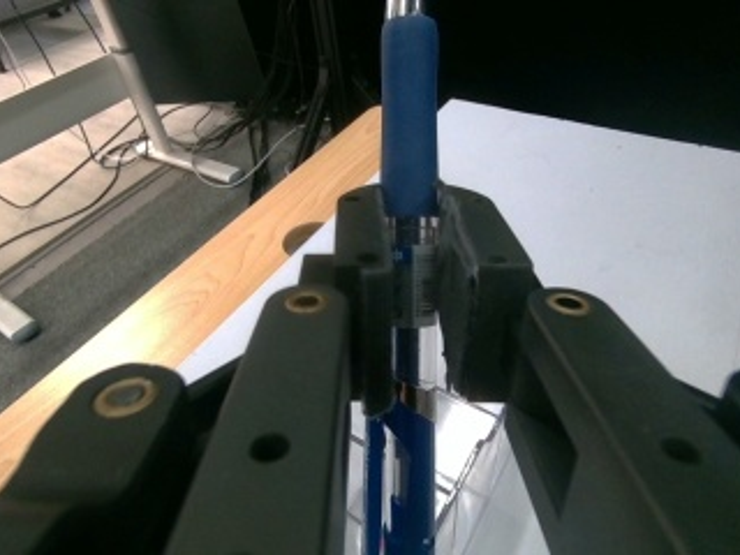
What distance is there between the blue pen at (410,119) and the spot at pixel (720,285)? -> That's roughly 32.7 cm.
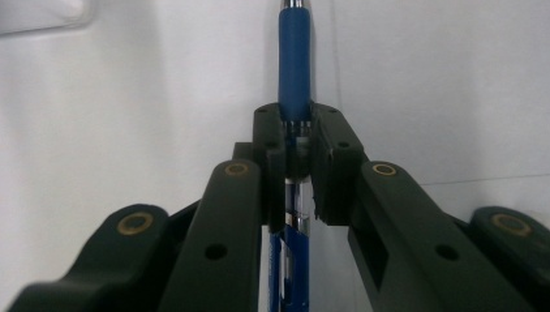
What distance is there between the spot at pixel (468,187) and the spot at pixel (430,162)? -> That's roughly 1.7 cm.
